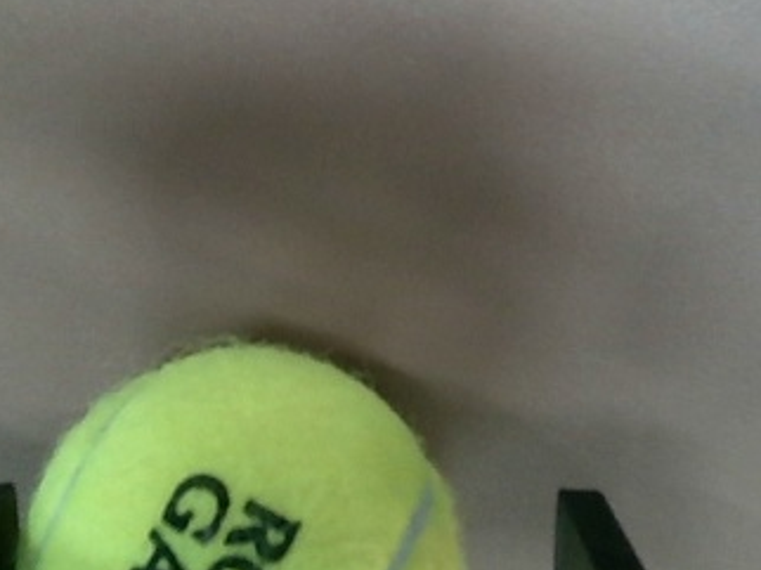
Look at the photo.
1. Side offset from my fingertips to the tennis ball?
0.005 m to the left
